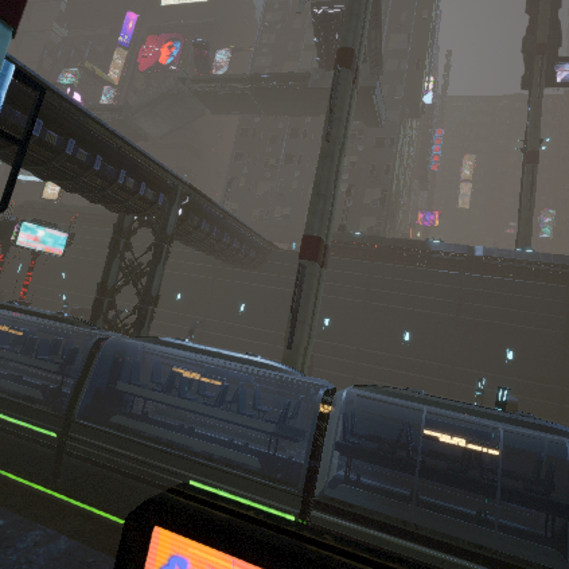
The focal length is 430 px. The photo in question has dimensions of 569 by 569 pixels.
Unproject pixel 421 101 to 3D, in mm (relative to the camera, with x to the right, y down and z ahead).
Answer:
(14382, -19313, 43255)

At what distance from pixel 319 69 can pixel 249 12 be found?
37.3m

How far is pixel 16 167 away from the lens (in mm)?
5825

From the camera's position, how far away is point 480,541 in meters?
10.3

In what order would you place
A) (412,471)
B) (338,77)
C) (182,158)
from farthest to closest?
(182,158) > (338,77) > (412,471)

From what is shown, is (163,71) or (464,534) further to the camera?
(163,71)

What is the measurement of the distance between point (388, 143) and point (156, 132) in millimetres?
24184

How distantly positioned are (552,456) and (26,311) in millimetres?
28095

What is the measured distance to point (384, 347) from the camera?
2920cm

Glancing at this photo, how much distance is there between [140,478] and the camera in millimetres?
13546

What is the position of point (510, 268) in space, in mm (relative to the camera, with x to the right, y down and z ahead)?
(14591, -1172, 27592)

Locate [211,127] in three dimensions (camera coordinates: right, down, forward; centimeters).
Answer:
(-983, -2151, 5658)

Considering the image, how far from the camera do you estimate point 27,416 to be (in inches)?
602

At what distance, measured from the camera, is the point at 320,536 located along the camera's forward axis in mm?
3014

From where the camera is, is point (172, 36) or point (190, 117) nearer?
point (190, 117)

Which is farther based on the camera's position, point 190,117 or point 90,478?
point 190,117

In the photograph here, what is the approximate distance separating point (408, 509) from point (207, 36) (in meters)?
58.0

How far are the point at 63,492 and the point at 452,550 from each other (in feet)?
42.1

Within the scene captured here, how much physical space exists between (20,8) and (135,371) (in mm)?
11899

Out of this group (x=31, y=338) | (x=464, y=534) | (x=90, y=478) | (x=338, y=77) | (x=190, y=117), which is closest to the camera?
(x=464, y=534)

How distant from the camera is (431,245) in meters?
29.7

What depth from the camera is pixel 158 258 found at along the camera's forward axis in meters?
20.4

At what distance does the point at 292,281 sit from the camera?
104 ft
